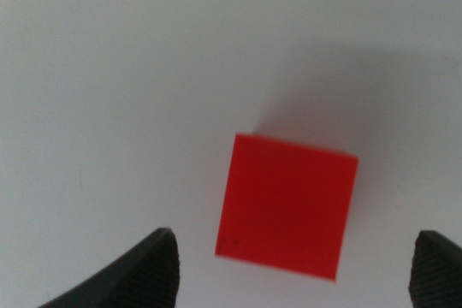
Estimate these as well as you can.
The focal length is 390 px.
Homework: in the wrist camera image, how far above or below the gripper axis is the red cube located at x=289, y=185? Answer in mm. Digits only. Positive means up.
+7
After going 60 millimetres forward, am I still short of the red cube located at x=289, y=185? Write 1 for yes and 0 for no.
0
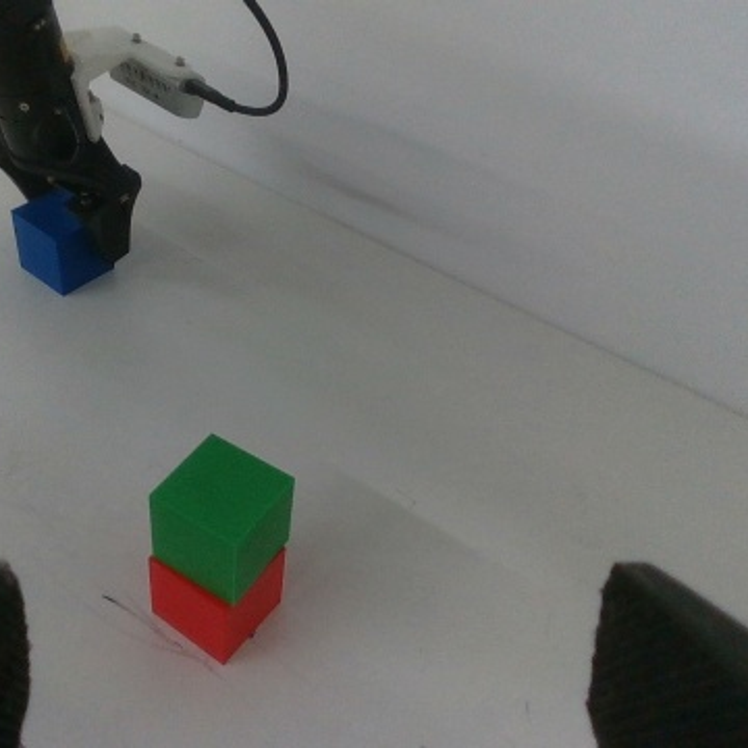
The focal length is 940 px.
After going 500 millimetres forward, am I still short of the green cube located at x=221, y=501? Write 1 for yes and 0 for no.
0
